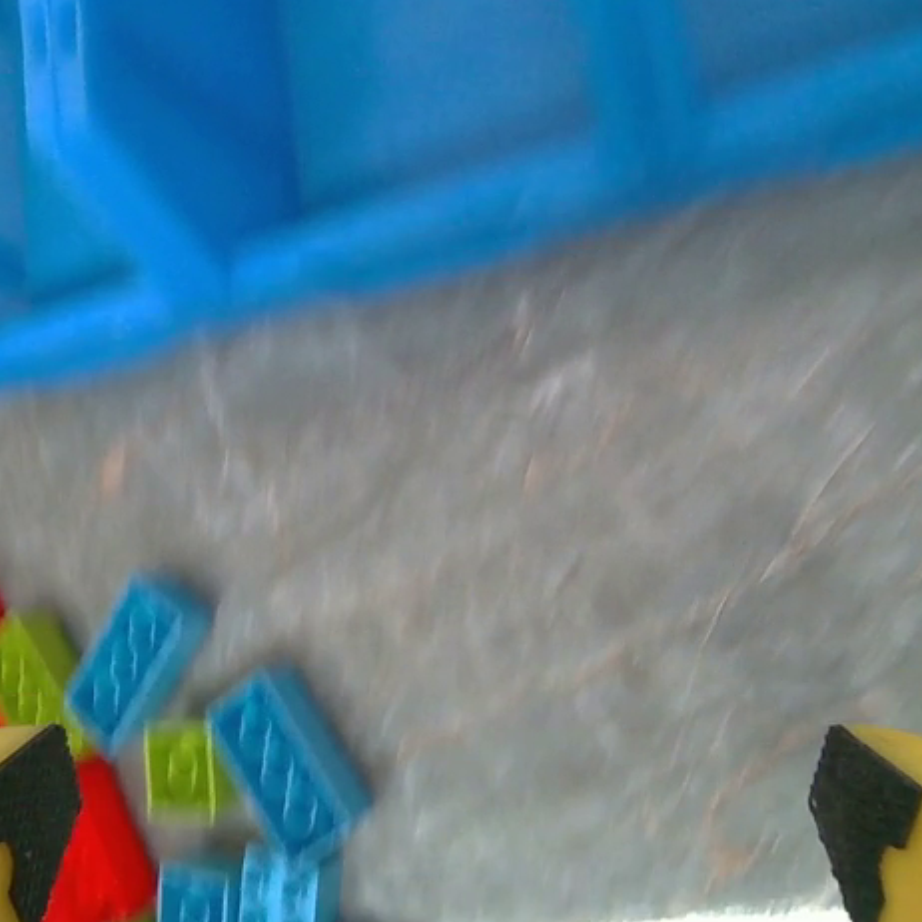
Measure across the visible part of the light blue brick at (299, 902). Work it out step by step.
Physical size ~ 3.5 cm
Edge pixels: (242, 898), (337, 905)
Size in the image = sqrt((337 - 242)**2 + (905 - 898)**2) = 95 px
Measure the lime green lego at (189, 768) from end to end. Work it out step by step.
Physical size ~ 3.5 cm
Edge pixels: (186, 721), (193, 816)
Size in the image = sqrt((193 - 186)**2 + (816 - 721)**2) = 95 px
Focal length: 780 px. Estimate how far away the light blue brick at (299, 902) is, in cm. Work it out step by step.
Depth = focal length * physical size / size in the image = 780 * 3.5 / 95 = 28.7 cm
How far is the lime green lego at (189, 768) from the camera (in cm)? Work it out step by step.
Depth = focal length * physical size / size in the image = 780 * 3.5 / 95 = 28.7 cm
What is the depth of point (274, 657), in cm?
31.1
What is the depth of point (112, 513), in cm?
34.7
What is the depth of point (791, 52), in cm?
25.0
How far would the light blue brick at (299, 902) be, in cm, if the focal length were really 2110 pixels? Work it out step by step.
Depth = focal length * physical size / size in the image = 2110 * 3.5 / 95 = 77.7 cm
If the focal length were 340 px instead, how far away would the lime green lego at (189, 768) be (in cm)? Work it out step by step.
Depth = focal length * physical size / size in the image = 340 * 3.5 / 95 = 12.5 cm
